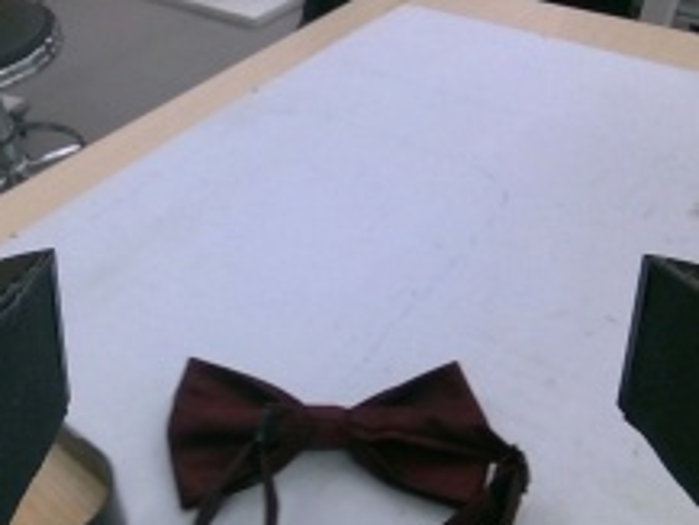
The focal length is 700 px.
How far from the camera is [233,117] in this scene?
18.28 inches

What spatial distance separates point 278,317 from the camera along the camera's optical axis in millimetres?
327

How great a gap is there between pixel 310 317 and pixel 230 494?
97 millimetres

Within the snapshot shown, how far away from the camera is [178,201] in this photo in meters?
0.394

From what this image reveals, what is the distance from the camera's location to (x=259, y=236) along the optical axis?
1.220 feet

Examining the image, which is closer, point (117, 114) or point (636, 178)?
point (636, 178)

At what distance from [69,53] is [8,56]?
3.449ft

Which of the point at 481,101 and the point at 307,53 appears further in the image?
the point at 307,53

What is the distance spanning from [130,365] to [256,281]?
7.5 cm

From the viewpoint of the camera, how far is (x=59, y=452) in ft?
0.827

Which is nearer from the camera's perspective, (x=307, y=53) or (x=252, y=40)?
(x=307, y=53)

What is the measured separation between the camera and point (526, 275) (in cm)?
35.1

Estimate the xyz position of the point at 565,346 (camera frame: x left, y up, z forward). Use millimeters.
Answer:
(-93, -36, 316)

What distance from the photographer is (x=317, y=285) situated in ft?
1.127

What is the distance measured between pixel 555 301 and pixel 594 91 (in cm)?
21.3

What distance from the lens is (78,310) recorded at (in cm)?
32.7

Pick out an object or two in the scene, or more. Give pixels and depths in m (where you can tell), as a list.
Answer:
- white mat (494, 172): 0.417 m
- dark red bow tie (339, 436)

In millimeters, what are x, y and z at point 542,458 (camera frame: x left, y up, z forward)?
(-72, -74, 273)
